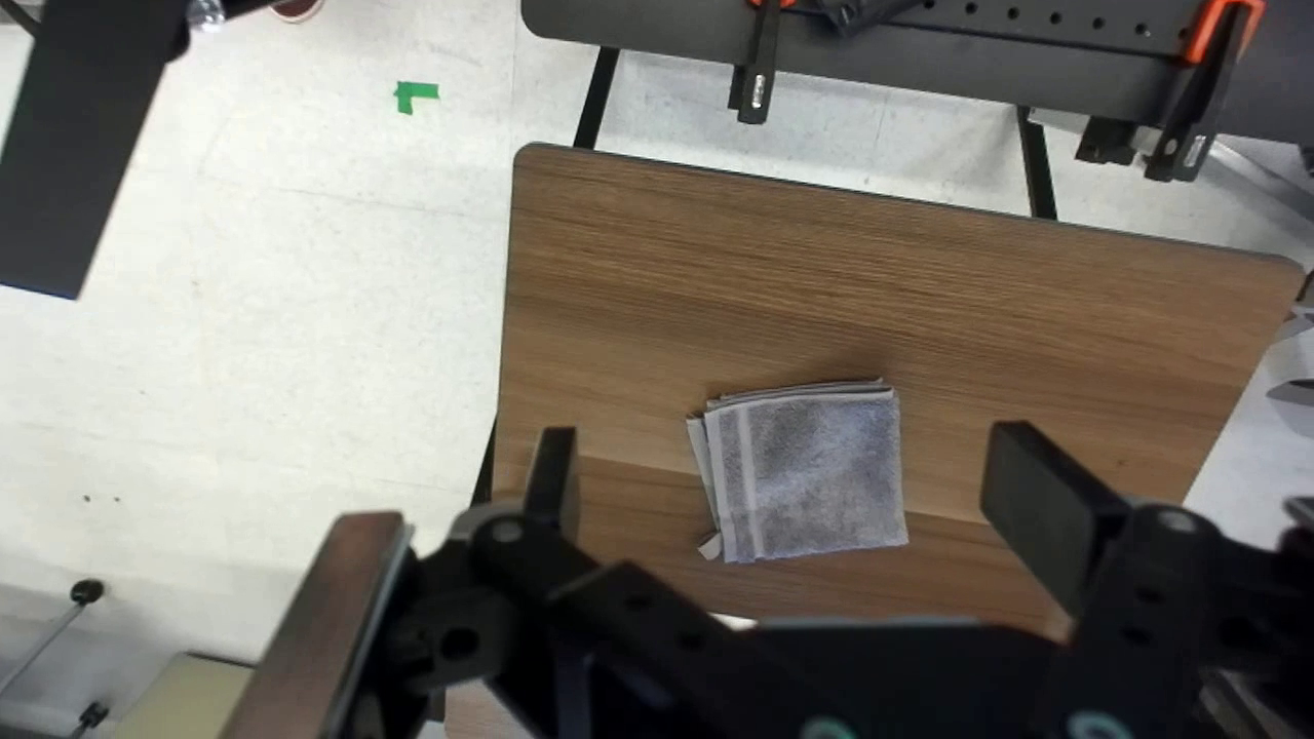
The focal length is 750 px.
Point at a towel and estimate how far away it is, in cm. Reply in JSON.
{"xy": [796, 444], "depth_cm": 69.5}
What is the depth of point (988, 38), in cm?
48.2
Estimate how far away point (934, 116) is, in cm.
127.1
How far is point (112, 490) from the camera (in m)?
1.84
